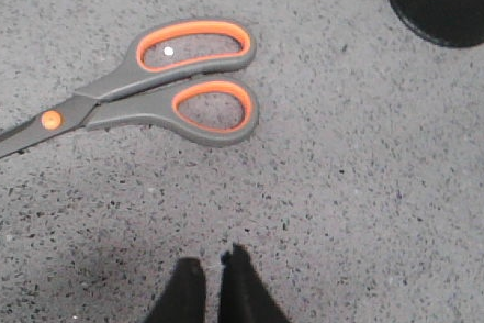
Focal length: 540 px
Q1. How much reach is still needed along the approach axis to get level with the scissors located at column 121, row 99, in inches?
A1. Around 7.4 inches to go.

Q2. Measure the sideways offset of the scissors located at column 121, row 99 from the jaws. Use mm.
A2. Probably 49 millimetres left.

